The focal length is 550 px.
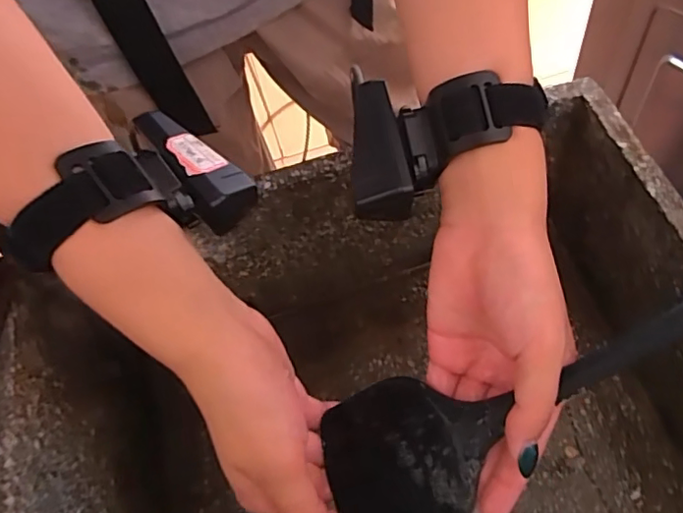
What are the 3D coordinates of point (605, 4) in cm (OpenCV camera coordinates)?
(30.2, -28.6, 58.2)

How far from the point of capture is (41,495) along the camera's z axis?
1.238 ft

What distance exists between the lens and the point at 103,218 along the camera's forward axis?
255 mm

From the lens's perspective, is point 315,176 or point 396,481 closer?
point 396,481

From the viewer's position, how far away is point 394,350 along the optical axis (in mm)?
562

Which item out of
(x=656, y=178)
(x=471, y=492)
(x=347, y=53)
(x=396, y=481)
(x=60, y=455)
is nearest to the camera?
(x=471, y=492)

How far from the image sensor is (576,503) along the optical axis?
0.462m

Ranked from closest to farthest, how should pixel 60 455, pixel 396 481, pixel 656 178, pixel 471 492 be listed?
pixel 471 492 < pixel 396 481 < pixel 656 178 < pixel 60 455

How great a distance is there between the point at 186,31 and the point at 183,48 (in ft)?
0.040

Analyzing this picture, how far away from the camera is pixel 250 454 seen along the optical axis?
0.249 m

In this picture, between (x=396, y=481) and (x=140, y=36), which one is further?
(x=140, y=36)

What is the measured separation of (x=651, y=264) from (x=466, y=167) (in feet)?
0.792

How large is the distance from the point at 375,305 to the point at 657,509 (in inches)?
12.57

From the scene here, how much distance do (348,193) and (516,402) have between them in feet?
0.850

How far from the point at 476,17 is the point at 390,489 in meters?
0.234

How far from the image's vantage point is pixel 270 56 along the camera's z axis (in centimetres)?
53.6

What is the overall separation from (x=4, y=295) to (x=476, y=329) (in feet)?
1.064

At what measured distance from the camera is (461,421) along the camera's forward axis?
0.856 feet

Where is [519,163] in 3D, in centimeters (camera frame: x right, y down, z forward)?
(8.4, -4.3, 24.6)

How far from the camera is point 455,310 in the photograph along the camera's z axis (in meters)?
0.269

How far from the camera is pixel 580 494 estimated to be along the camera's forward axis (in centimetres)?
46.6

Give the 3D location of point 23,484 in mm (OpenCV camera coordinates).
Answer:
(-184, 135, 364)
